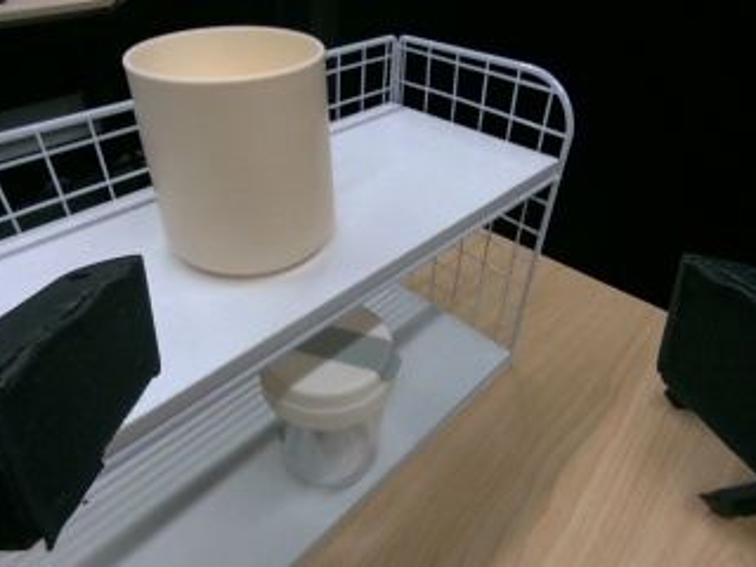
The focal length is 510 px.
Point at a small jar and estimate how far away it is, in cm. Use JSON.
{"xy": [329, 409], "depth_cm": 28.0}
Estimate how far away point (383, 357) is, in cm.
29.3
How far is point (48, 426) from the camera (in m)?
0.064
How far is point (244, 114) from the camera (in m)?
0.186
